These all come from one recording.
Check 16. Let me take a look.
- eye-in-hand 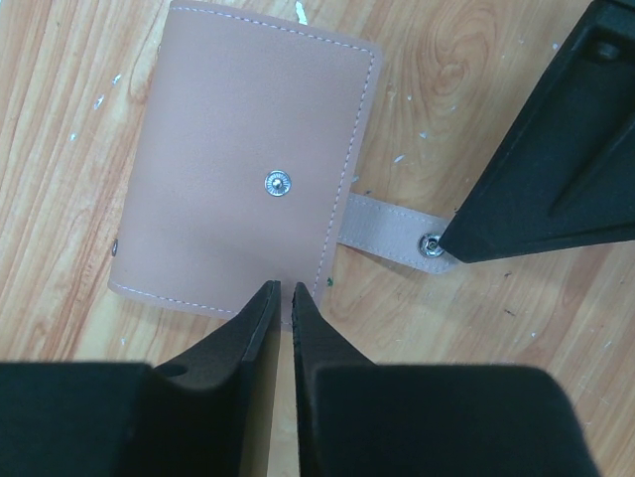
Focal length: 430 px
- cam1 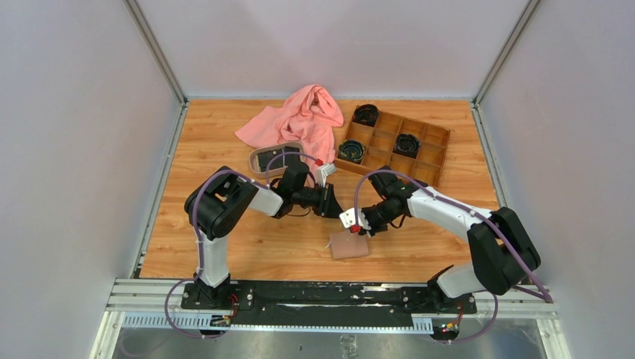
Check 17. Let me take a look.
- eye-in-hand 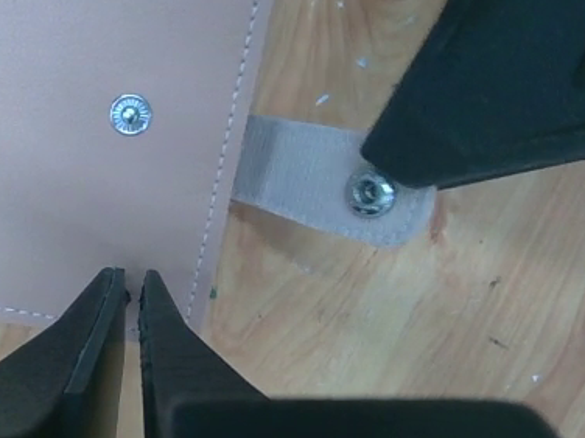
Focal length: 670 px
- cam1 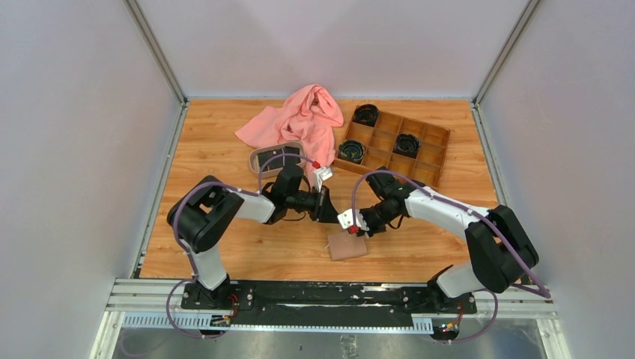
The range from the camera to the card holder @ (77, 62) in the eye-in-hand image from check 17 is 13 centimetres.
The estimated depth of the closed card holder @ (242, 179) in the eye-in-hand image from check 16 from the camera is 14 centimetres.
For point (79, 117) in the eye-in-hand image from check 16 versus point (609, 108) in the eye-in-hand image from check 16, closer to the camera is point (609, 108) in the eye-in-hand image from check 16.
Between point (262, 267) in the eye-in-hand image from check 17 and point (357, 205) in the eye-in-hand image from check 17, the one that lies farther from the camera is point (262, 267) in the eye-in-hand image from check 17.
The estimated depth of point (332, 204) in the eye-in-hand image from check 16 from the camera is 15 centimetres.
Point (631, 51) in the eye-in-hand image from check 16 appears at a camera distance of 11 centimetres.
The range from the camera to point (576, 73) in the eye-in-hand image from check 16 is 11 centimetres.
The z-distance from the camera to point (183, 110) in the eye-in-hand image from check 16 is 14 centimetres.
